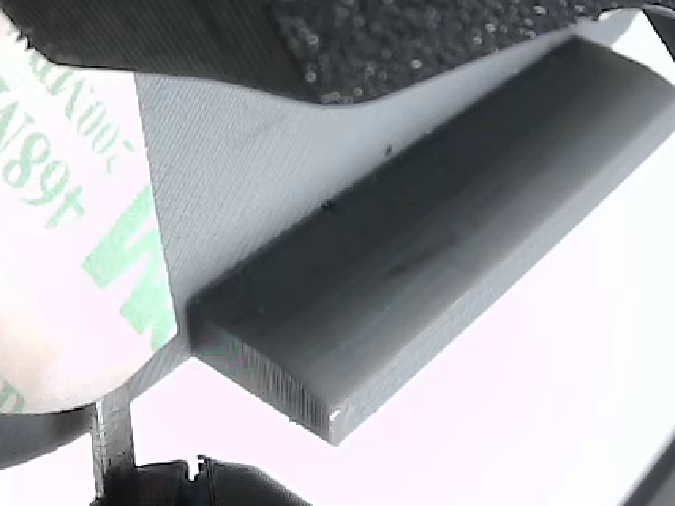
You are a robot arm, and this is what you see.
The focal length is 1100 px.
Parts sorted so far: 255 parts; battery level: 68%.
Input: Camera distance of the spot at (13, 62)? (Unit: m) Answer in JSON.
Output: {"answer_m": 0.084}
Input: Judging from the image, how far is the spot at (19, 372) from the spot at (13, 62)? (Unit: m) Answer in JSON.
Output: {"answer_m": 0.031}
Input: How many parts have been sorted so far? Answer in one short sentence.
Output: So far, 255 parts have been sorted.
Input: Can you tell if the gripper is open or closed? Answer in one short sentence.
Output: No, the photo doesn't show enough of the gripper to tell whether it is open or closed.
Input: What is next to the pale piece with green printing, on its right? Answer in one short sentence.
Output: A grey part with a finely ridged surface is next to it on the right.
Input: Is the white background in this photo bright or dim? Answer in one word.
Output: Bright.
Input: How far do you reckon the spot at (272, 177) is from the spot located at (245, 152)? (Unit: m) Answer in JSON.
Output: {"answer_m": 0.007}
